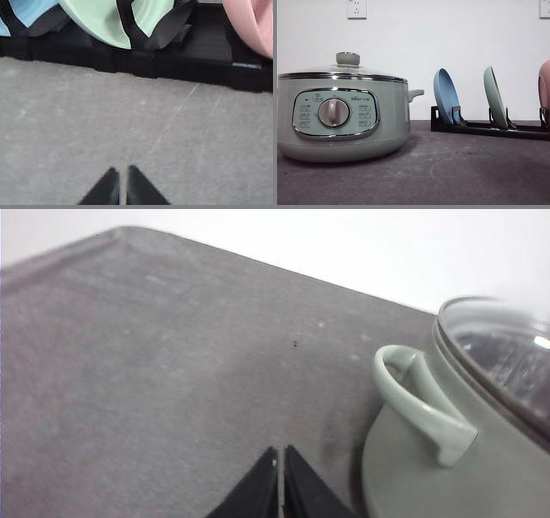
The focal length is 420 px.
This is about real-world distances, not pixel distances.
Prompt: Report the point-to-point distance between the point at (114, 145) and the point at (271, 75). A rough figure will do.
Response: Approximately 13 cm

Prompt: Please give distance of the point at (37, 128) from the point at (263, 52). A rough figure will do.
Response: Approximately 19 cm

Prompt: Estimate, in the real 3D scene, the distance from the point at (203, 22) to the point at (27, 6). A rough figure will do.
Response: Approximately 20 cm

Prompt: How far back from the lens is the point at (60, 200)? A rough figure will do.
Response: Approximately 28 cm

